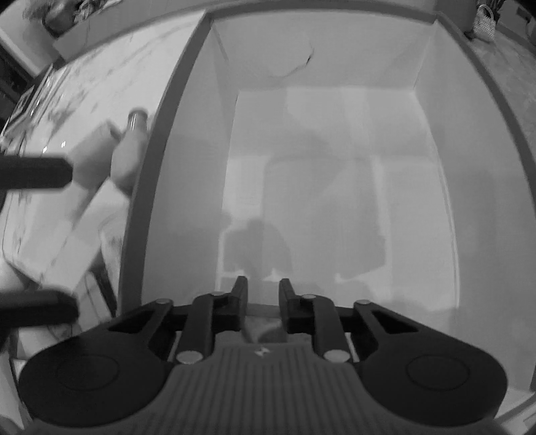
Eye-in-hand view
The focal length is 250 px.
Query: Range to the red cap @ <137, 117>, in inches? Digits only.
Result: 9.6
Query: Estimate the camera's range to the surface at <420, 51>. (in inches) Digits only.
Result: 6.4
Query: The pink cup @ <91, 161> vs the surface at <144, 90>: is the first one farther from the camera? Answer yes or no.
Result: No
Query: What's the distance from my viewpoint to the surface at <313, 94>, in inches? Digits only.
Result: 9.6
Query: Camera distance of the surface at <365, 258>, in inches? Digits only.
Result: 7.5
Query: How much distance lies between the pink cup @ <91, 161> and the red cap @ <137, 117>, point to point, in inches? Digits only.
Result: 2.9
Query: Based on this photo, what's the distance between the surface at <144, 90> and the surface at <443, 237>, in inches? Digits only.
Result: 16.7
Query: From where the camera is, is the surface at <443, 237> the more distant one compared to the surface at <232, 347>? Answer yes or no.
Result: Yes
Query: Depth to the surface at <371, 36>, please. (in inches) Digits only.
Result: 6.5
